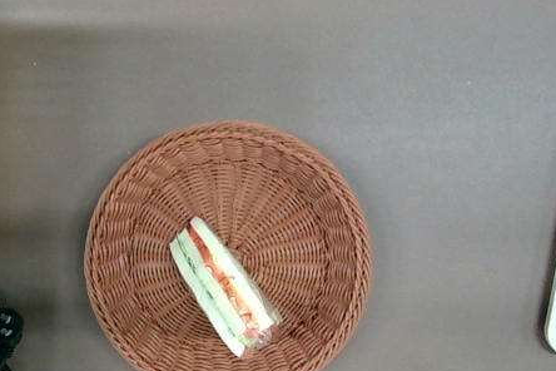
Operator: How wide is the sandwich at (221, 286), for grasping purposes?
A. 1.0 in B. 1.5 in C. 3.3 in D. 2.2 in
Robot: D. 2.2 in
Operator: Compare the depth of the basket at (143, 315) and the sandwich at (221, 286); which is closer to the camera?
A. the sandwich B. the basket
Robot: A. the sandwich
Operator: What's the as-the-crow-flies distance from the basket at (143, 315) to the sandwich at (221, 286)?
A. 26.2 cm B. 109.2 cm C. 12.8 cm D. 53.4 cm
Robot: C. 12.8 cm
